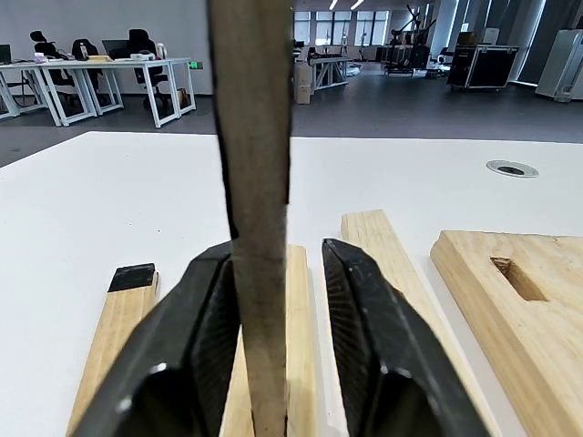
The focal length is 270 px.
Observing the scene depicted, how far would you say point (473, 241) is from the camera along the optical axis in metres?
0.188

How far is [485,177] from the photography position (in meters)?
0.348

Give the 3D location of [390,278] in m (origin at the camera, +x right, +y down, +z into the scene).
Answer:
(0.060, 0.027, 0.165)

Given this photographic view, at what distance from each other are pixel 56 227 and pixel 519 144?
25.20 inches

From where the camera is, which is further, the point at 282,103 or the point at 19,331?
the point at 19,331

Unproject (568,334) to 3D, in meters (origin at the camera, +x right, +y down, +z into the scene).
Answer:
(0.129, 0.047, 0.127)

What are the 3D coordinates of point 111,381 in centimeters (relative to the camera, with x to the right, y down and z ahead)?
(-3.1, 2.6, 4.8)

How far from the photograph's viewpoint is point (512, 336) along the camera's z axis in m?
0.129

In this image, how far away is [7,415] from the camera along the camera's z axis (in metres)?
0.124

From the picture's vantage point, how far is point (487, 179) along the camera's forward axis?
1.117 feet

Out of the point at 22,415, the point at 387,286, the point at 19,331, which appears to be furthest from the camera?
the point at 19,331

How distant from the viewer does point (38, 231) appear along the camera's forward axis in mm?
248

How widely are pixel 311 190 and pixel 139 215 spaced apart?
18.1 cm

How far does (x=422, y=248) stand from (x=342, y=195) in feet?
0.358

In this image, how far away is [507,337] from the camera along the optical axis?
0.131 m

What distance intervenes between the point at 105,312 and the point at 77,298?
0.141 ft

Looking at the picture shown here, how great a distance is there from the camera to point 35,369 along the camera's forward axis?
0.143 m

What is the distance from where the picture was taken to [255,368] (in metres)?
0.078

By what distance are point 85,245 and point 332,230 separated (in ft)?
0.691

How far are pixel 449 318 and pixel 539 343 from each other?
0.155 feet

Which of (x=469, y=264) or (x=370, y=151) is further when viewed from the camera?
(x=370, y=151)

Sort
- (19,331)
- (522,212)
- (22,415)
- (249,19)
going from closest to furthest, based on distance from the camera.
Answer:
(249,19) → (22,415) → (19,331) → (522,212)

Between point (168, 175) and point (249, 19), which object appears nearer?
point (249, 19)
